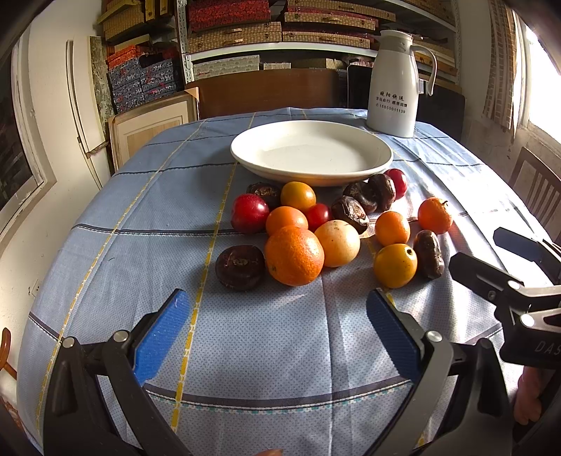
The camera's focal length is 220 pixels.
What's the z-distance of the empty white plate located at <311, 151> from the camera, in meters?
~0.349 meters
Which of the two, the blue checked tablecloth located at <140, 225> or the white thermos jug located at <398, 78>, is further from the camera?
the white thermos jug
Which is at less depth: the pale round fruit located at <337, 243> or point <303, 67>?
the pale round fruit located at <337, 243>
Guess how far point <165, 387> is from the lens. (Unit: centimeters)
~10.6 centimeters
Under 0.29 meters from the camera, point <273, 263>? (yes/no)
yes
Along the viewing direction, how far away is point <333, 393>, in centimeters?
~10.5 centimeters
